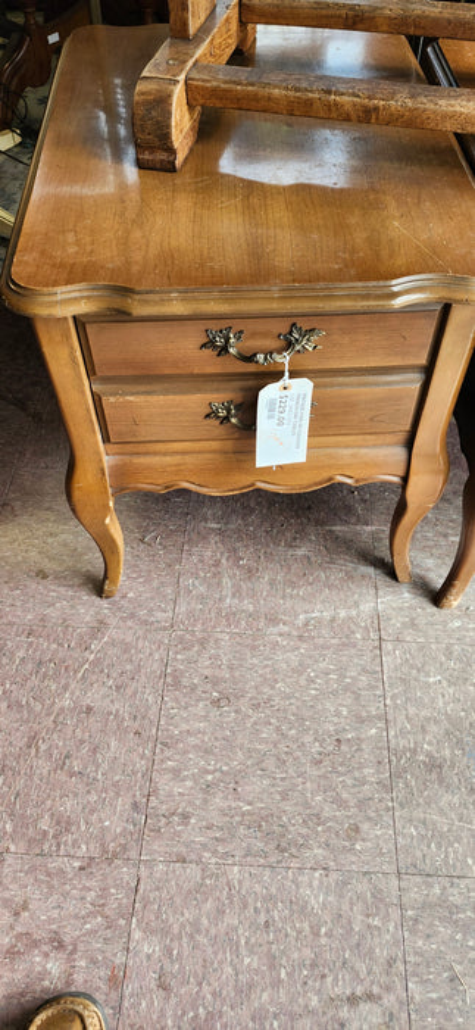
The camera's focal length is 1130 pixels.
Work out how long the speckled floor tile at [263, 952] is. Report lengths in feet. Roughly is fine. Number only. 1
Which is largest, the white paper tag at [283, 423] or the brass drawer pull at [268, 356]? brass drawer pull
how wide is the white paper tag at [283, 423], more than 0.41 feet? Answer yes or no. No
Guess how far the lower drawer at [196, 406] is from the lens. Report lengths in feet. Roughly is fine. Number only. 5
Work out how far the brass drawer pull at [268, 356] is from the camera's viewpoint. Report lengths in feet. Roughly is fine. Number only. 4
